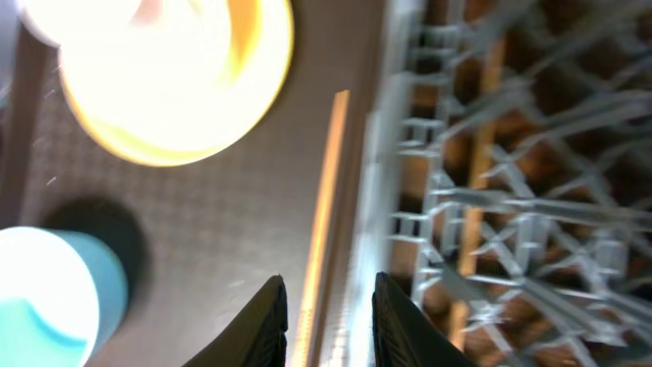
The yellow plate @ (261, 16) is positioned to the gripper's left.
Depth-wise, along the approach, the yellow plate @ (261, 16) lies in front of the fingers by 21.3 cm.
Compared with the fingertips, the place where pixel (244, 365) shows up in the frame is lower.
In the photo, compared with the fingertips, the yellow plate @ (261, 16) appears higher.
